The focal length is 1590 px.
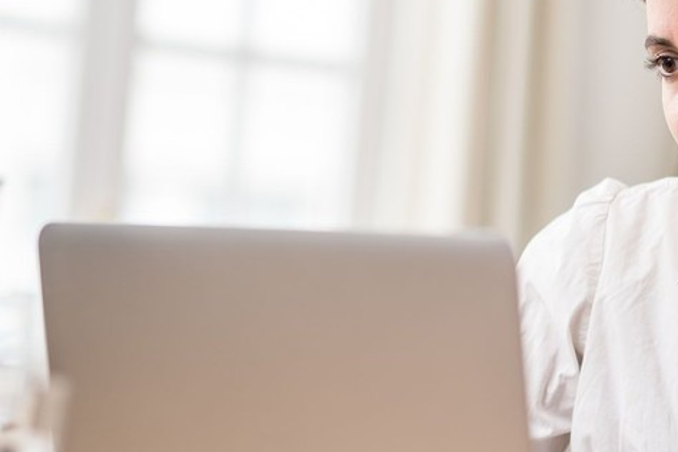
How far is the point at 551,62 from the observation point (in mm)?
4145

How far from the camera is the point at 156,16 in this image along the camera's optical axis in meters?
4.03

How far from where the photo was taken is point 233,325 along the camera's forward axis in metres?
0.99

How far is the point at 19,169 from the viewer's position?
3.95 meters

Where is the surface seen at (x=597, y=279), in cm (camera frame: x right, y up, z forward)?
(27, -6, 162)

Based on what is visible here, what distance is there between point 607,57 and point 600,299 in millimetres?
2751

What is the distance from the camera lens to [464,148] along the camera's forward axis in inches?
158

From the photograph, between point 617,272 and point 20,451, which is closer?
point 20,451

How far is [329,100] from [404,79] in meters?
0.21

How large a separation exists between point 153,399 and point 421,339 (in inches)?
7.9

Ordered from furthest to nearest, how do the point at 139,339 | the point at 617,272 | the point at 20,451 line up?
1. the point at 617,272
2. the point at 139,339
3. the point at 20,451

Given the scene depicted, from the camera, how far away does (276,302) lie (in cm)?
97

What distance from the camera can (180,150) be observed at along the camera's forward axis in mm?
4048

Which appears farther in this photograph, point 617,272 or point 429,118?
point 429,118

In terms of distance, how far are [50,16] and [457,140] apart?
1.04 m

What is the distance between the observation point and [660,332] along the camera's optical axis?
1.55 meters

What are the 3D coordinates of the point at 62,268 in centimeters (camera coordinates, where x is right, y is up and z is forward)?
(-18, -3, 106)

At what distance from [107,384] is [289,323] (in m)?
0.15

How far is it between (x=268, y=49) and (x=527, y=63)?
0.67m

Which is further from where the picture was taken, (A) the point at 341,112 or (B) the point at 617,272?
(A) the point at 341,112

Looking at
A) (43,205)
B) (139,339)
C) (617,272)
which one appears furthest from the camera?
(43,205)

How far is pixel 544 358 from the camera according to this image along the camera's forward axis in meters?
1.61

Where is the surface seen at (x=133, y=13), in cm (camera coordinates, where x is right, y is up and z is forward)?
(-50, 52, 400)
